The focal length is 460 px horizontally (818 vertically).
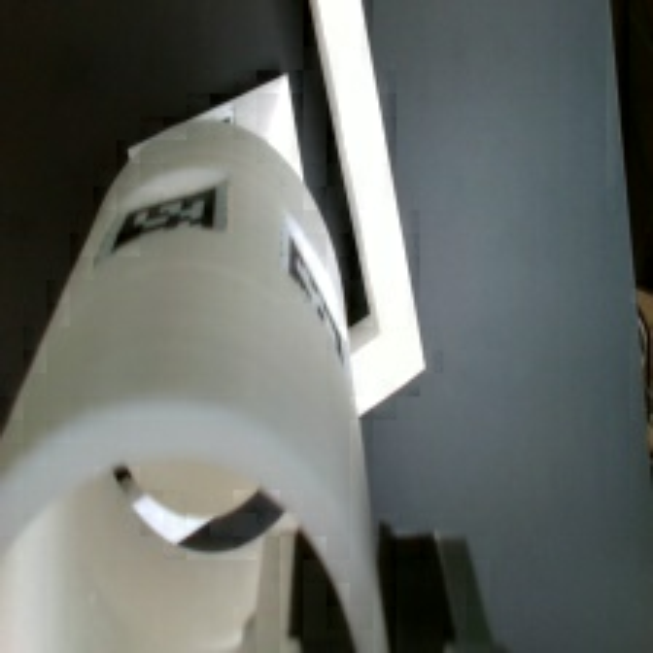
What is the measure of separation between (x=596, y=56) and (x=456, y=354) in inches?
5.08

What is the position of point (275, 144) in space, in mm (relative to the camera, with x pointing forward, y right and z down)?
(238, -29, -51)

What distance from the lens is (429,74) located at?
263 mm

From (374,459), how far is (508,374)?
3.56 inches

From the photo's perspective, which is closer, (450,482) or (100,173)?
(100,173)

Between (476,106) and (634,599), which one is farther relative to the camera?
(634,599)

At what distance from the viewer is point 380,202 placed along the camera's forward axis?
23.8 centimetres

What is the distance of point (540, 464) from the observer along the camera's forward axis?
30.2 centimetres

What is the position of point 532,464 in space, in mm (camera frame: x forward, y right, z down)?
(302, 131, 53)

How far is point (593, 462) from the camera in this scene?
308mm

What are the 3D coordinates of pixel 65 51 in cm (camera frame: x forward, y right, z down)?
(23.6, -13.6, -7.8)

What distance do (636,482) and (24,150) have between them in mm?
392

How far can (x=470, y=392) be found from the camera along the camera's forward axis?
0.289 meters

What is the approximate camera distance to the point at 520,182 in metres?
0.278

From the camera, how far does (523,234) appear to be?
11.10 inches

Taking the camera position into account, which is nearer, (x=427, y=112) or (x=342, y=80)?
(x=342, y=80)

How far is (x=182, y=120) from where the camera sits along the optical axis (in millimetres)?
248

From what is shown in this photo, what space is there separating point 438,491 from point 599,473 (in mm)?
112

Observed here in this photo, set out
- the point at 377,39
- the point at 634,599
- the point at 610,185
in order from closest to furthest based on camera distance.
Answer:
the point at 377,39, the point at 610,185, the point at 634,599

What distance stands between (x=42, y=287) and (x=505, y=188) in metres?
0.264

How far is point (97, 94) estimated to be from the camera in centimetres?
24.1

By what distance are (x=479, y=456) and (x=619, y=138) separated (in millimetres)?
140

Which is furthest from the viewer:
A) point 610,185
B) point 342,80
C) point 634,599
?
point 634,599
